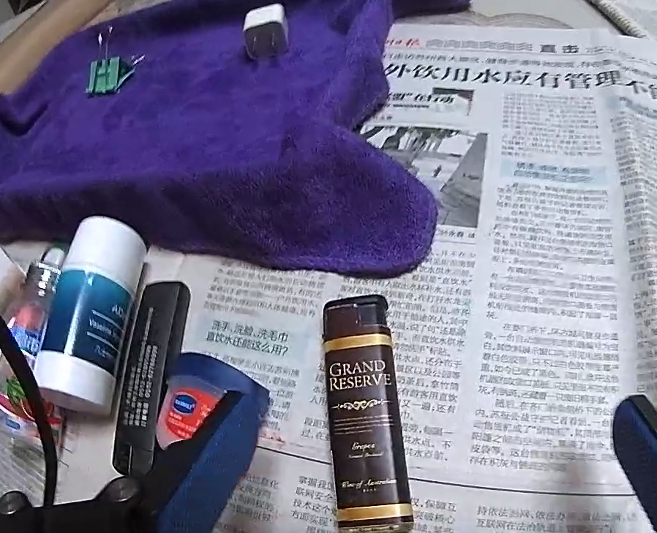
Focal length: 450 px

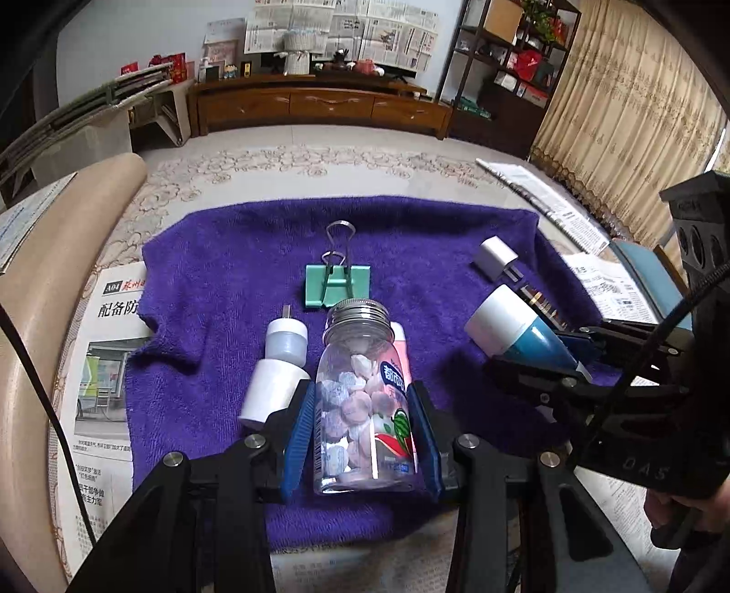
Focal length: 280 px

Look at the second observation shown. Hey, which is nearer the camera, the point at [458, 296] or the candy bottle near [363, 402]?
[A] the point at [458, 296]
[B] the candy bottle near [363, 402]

B

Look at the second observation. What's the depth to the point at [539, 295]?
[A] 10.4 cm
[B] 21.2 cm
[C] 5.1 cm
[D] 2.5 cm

B

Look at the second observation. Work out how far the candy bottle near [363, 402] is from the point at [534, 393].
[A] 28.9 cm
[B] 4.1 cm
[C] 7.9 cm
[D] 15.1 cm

C

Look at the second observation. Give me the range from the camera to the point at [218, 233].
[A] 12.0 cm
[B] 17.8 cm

B

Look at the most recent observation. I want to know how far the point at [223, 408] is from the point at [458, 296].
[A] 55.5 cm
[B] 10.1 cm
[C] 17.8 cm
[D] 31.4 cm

C

